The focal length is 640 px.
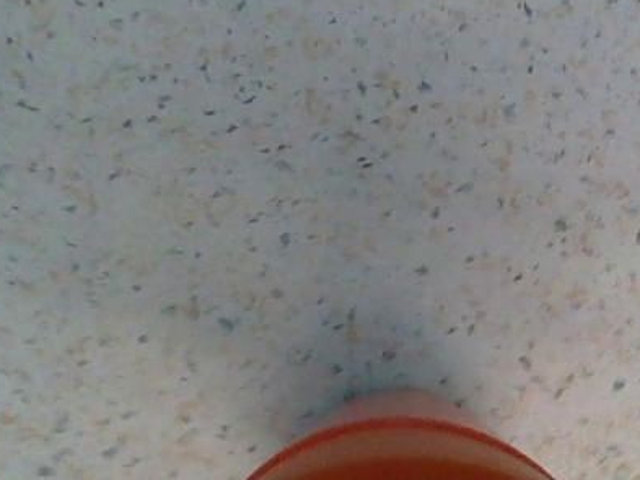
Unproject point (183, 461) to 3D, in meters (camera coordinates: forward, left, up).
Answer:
(0.158, 0.034, -0.055)

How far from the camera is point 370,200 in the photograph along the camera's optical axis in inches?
6.59

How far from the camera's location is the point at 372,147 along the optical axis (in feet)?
0.56

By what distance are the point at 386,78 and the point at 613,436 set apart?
11.2cm

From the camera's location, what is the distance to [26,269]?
16.8cm

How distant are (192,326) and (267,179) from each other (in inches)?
1.66

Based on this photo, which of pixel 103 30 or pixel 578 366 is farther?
pixel 103 30

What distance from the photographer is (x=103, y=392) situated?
6.36 inches

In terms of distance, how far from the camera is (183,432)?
159 millimetres

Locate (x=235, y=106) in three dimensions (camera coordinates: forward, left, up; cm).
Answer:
(17.3, 2.2, 3.5)

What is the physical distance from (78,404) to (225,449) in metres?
0.04

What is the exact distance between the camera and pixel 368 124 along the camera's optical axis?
0.17 meters

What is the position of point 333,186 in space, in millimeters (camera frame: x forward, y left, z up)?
(168, -4, 14)

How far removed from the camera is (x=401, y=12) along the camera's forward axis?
0.18m

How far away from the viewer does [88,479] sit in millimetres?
158

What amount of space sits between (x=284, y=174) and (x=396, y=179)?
0.03 metres

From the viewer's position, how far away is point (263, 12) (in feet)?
0.58

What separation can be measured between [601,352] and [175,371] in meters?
0.11

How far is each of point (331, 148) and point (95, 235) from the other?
64 millimetres
